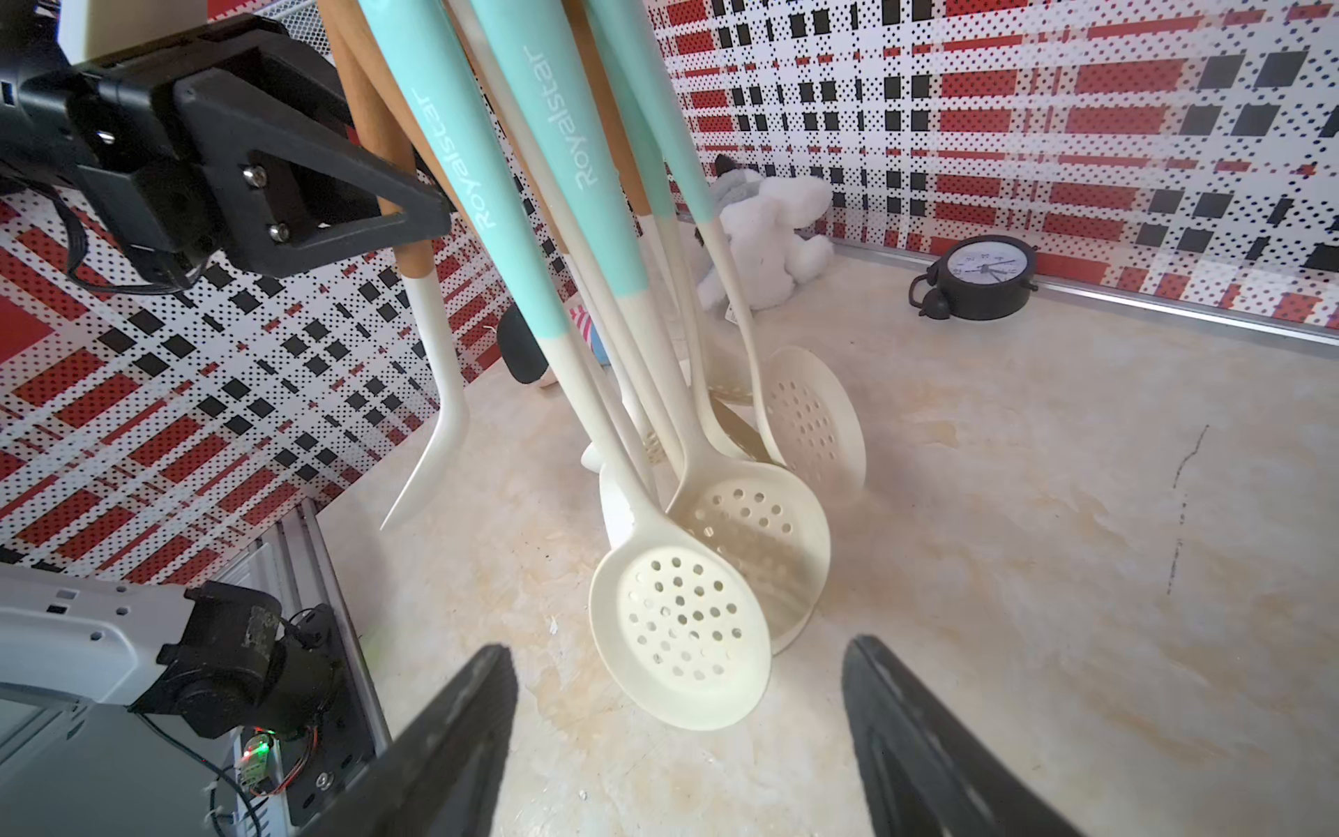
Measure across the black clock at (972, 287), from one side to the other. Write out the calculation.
True size: about 9.1 cm
Edge pixels: (972, 238), (972, 319)
Apparent size = 319 - 238 = 81 px
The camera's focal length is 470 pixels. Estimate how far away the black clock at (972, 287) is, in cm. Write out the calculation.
Distance = focal length * true size / apparent size = 470 * 9.1 / 81 = 52.8 cm
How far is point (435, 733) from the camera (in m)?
0.069
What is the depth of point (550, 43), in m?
0.122
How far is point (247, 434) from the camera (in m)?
0.613
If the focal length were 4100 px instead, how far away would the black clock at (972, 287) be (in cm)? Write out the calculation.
Distance = focal length * true size / apparent size = 4100 * 9.1 / 81 = 460.6 cm
